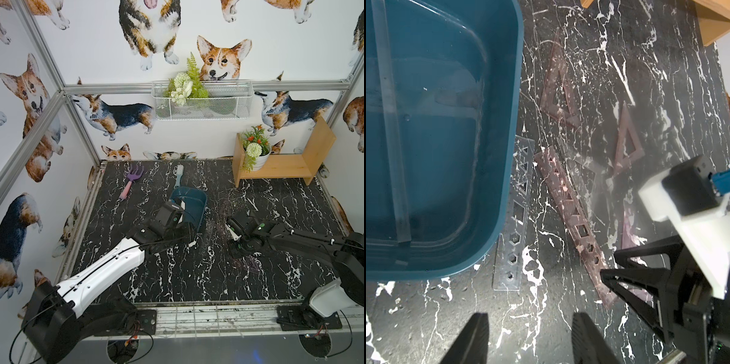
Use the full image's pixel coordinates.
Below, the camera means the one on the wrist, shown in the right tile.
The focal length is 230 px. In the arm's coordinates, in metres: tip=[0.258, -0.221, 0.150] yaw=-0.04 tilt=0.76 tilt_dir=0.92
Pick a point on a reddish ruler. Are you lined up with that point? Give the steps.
Reddish ruler: at (569, 216)
Spot straight below the gripper: (461, 271)
Error right in the picture ≈ 0.129 m
Error up in the picture ≈ 0.053 m
Picture right, in the arm's axes = (cos(yaw), sin(yaw)) = (cos(-0.04), sin(-0.04)) = (0.999, -0.040)
Picture up, in the arm's axes = (-sin(yaw), cos(yaw)) = (0.040, 0.999)
Move = error right × picture right + error up × picture up = 0.129 × (0.999, -0.040) + 0.053 × (0.040, 0.999) = (0.131, 0.048) m
Goal = tip + move = (0.258, -0.221) + (0.131, 0.048) = (0.389, -0.173) m
Length of the move = √(0.131² + 0.048²) = 0.140 m
Lined up (within 0.02 m)? 0.140 ≥ 0.02, so no
